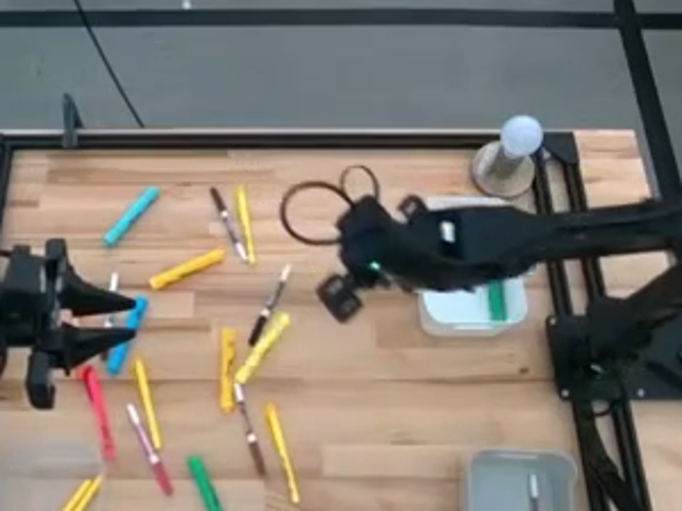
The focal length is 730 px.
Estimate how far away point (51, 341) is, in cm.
69.1
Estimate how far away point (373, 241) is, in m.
0.736
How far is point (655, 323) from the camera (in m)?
0.849
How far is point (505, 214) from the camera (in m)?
0.721
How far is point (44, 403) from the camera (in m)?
0.676
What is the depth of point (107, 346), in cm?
72.5
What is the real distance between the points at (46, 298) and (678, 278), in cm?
67.0
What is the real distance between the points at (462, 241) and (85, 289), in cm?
38.5
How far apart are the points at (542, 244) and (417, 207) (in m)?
0.209
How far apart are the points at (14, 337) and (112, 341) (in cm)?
9.4
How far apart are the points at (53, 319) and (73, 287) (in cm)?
3.7
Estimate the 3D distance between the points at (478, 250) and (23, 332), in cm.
45.2
